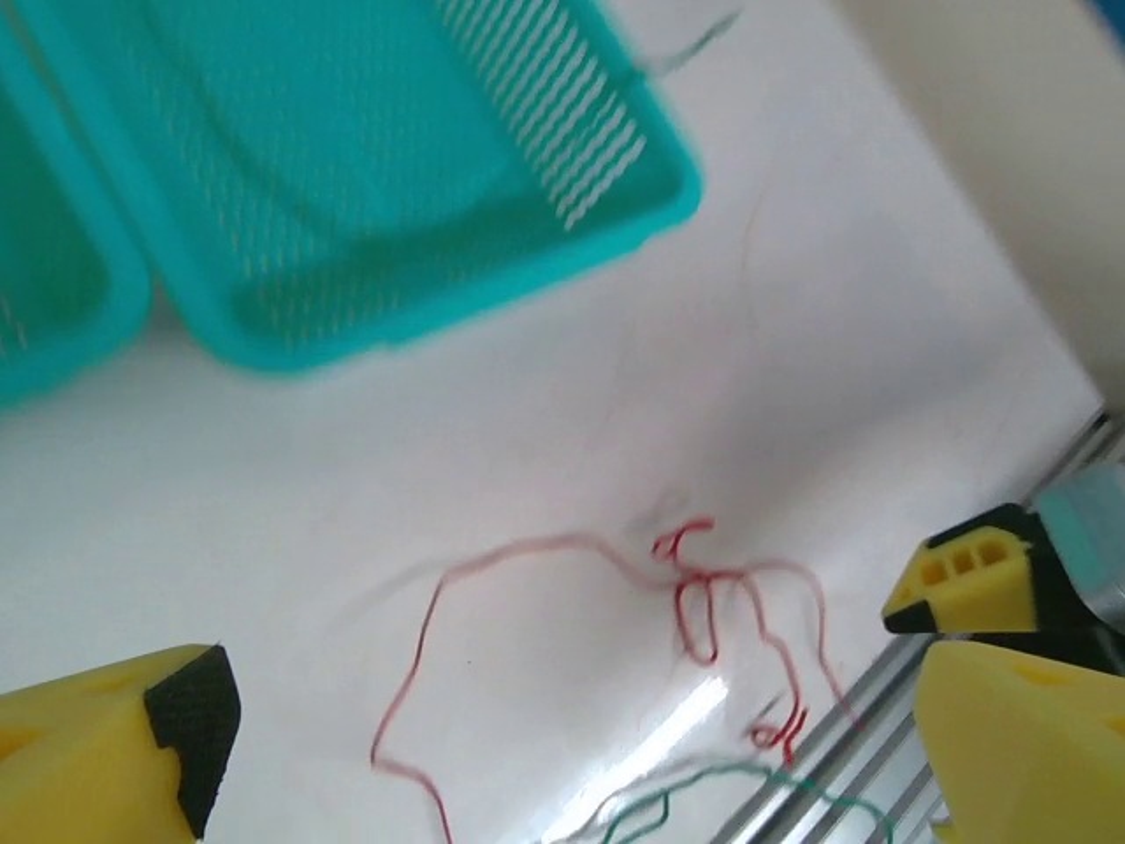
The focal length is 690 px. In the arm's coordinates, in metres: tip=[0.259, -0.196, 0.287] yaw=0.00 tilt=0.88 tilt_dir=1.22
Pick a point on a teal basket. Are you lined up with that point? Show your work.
Teal basket: pixel (345, 176)
Spot straight below the gripper: (359, 681)
Error right in the image ≈ -0.036 m
Error up in the image ≈ 0.275 m
Image right, in the arm's axes = (cos(yaw), sin(yaw)) = (cos(0.00), sin(0.00)) = (1.000, 0.000)
Image up, in the arm's axes = (-sin(yaw), cos(yaw)) = (0.000, 1.000)
Move = error right × image right + error up × image up = -0.036 × (1.000, 0.000) + 0.275 × (0.000, 1.000) = (-0.036, 0.275) m
Goal = tip + move = (0.259, -0.196) + (-0.036, 0.275) = (0.223, 0.079) m
Distance to move = √((-0.036)² + 0.275²) = 0.277 m
Lined up (within 0.02 m)? 0.277 ≥ 0.02, so no
